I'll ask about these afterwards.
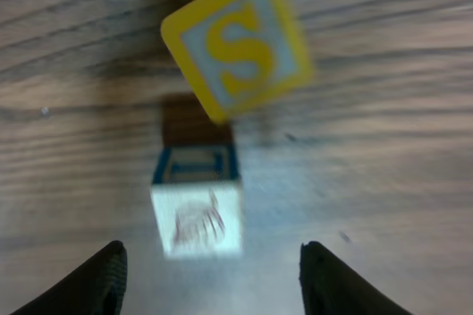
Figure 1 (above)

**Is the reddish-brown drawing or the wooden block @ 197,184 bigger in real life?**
wooden block

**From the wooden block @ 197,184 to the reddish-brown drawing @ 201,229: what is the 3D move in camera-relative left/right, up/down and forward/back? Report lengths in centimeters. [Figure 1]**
0.1 right; 1.6 down; 0.6 forward

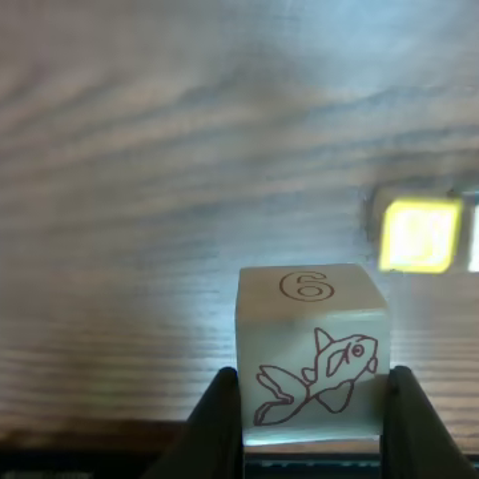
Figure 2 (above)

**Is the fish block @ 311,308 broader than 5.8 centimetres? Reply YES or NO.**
NO

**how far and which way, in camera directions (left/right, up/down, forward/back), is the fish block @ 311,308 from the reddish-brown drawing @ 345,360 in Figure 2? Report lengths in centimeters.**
0.7 left; 1.0 up; 0.1 forward

